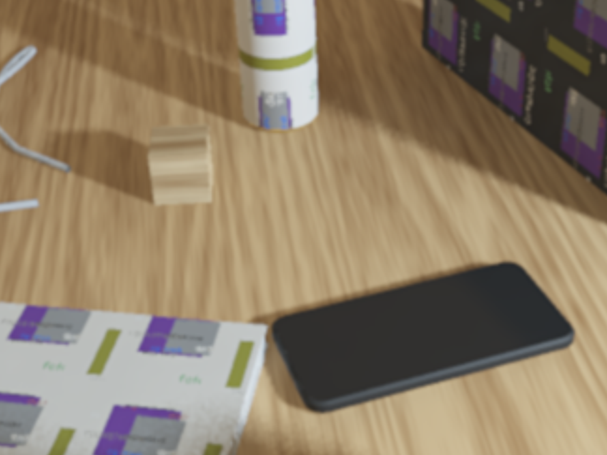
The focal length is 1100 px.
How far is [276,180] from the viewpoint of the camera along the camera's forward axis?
2.363 ft

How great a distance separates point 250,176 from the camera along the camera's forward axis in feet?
2.38

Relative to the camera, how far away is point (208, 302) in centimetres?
62.1

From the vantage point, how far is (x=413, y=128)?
2.518 ft

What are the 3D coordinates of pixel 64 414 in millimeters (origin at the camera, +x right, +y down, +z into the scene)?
(-115, 90, 536)

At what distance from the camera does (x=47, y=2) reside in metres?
0.97

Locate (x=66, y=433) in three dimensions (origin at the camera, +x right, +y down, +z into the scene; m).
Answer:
(-0.112, 0.098, 0.525)

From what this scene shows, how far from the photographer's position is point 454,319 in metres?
0.59

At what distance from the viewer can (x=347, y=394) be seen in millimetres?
547

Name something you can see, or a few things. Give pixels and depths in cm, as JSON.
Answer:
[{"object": "phone", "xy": [418, 336], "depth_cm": 58.0}]

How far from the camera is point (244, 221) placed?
0.68 metres
